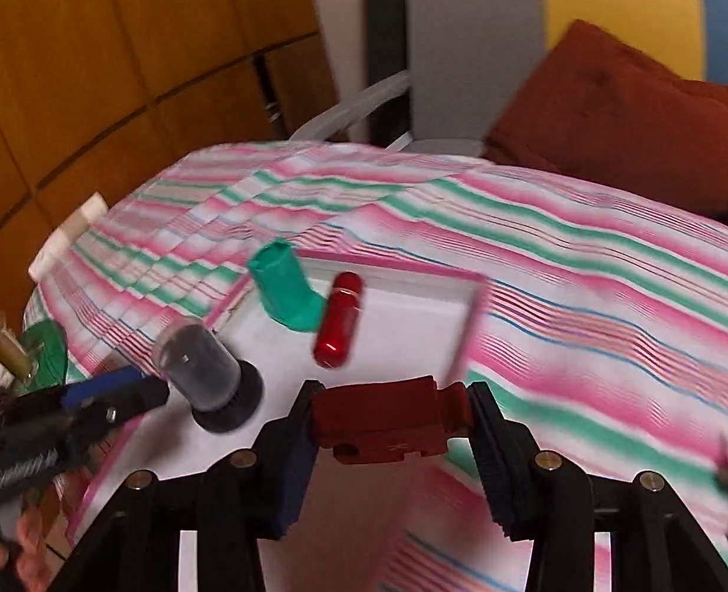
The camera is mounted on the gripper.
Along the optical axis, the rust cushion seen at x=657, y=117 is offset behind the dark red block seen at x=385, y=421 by 19.1 centimeters.
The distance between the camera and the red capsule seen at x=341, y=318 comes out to 23.6 centimeters.
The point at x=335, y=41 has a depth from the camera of 117.9 centimeters.
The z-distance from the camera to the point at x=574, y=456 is 15.6 centimeters.
